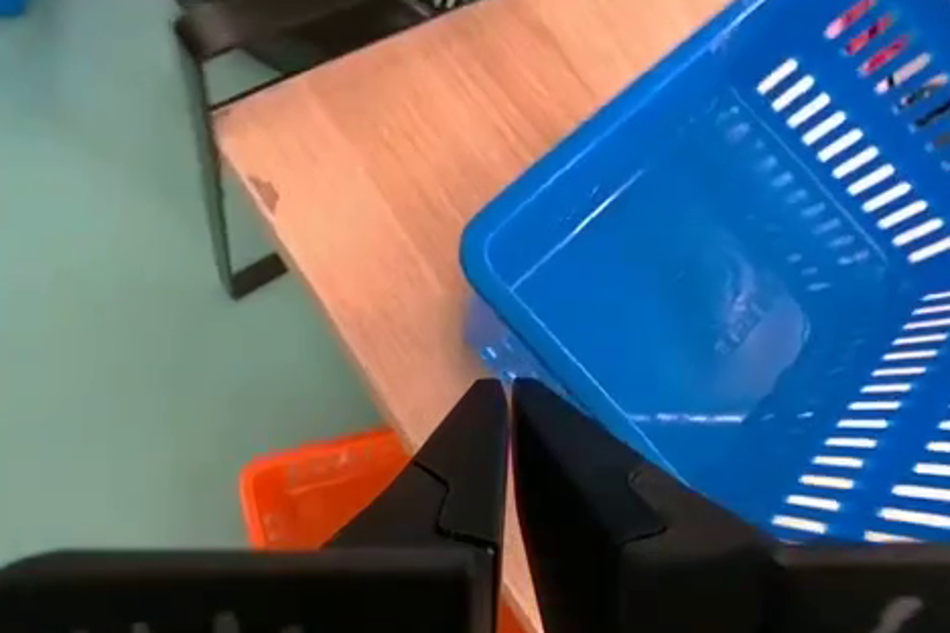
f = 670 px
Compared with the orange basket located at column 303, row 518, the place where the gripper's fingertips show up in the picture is higher.
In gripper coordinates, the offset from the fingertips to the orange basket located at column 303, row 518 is 7.5 cm to the left, 12.4 cm down and 13.1 cm forward.
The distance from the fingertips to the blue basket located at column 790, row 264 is 14.7 cm.
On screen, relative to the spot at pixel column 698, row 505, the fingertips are higher.
